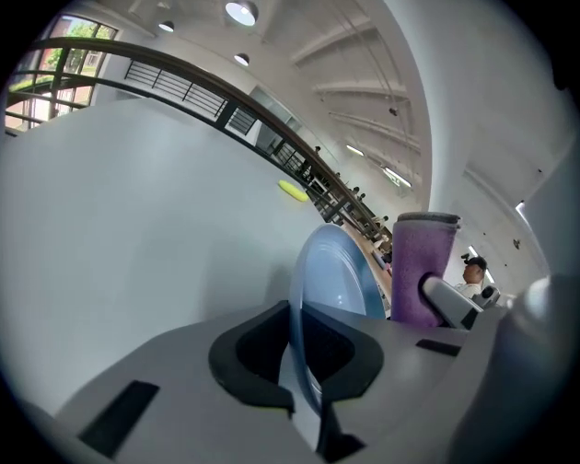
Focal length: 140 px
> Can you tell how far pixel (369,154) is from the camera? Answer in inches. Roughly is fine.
199 in from the camera.
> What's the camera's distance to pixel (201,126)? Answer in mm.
462 mm, roughly.
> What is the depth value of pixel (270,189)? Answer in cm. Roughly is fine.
Looks like 49 cm.
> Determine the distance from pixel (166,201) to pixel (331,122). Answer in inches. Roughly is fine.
314 in
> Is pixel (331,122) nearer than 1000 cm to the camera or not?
yes
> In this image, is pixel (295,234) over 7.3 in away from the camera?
yes
